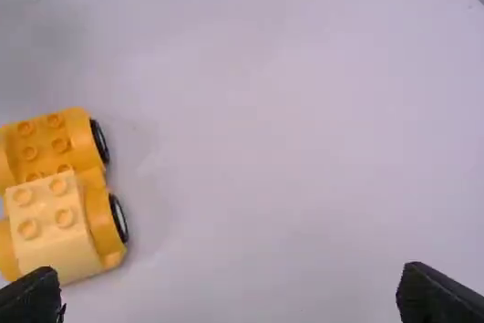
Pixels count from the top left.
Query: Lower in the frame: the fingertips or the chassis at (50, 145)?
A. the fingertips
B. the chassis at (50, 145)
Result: A. the fingertips
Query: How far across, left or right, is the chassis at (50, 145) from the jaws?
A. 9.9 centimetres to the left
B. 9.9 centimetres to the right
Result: A. 9.9 centimetres to the left
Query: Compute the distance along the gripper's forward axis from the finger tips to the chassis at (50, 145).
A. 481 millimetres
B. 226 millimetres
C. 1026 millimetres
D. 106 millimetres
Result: D. 106 millimetres
